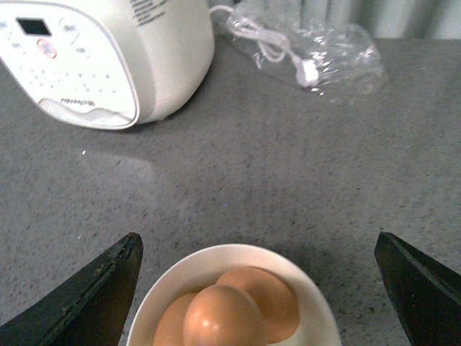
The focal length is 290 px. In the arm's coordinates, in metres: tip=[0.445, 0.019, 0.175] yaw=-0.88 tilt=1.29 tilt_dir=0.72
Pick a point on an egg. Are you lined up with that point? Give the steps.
Egg: pixel (274, 297)
Going straight down, the gripper lands at: (259, 302)
Error right in the picture ≈ 0.009 m
Error up in the picture ≈ 0.014 m
Picture right, in the arm's axes = (cos(yaw), sin(yaw)) = (cos(-0.88), sin(-0.88)) = (0.637, -0.771)
Picture up, in the arm's axes = (-sin(yaw), cos(yaw)) = (0.771, 0.637)
Move = error right * picture right + error up * picture up = 0.009 * (0.637, -0.771) + 0.014 * (0.771, 0.637) = (0.017, 0.002) m
Target = tip + move = (0.445, 0.019) + (0.017, 0.002) = (0.462, 0.021) m
Length of the move = sqrt(0.017^2 + 0.002^2) = 0.017 m
Lined up (within 0.02 m)? 0.017 < 0.02, so yes
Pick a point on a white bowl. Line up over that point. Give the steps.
White bowl: pixel (197, 270)
Going straight down, the gripper lands at: (259, 302)
Error right in the picture ≈ -0.039 m
Error up in the picture ≈ 0.032 m
Picture right, in the arm's axes = (cos(yaw), sin(yaw)) = (cos(-0.88), sin(-0.88)) = (0.637, -0.771)
Picture up, in the arm's axes = (-sin(yaw), cos(yaw)) = (0.771, 0.637)
Move = error right * picture right + error up * picture up = -0.039 * (0.637, -0.771) + 0.032 * (0.771, 0.637) = (0.000, 0.050) m
Target = tip + move = (0.445, 0.019) + (0.000, 0.050) = (0.445, 0.069) m
Length of the move = sqrt(0.000^2 + 0.050^2) = 0.050 m
Already lined up (within 0.02 m)? 0.050 >= 0.02, so no
